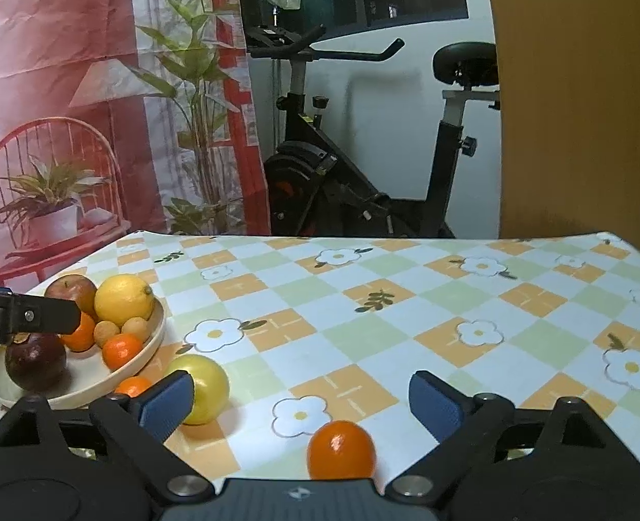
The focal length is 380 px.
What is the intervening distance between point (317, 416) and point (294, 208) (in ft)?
3.872

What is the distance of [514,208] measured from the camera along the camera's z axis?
58.6 centimetres

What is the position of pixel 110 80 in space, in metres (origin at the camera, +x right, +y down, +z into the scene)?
(-0.561, -0.501, 0.853)

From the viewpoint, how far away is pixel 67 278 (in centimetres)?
33.9

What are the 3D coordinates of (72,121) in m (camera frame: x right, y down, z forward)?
(-0.637, -0.374, 0.802)

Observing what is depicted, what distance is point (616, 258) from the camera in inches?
15.69

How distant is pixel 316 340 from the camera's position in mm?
316

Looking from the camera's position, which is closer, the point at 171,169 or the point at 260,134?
the point at 171,169

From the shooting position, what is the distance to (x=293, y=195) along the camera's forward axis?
4.443ft

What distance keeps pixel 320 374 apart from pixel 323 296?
0.125m

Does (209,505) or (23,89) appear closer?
(209,505)

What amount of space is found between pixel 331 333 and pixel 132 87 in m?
0.960

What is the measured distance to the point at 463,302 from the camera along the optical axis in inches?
13.66

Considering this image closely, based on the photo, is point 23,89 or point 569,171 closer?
point 569,171

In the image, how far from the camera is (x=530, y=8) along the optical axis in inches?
17.01

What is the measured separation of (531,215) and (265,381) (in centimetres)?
52.1

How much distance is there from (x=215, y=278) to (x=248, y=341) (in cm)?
15.7

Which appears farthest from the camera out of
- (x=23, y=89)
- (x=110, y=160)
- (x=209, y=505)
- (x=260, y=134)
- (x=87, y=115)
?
(x=260, y=134)

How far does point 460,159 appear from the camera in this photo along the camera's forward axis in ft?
3.949

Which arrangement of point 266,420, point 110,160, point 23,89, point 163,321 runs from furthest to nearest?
point 110,160 > point 23,89 > point 163,321 > point 266,420

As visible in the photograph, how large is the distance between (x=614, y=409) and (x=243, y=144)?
4.014 ft

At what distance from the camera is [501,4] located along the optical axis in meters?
0.460

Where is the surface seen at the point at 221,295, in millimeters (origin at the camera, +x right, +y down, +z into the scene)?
(-108, 38, 410)
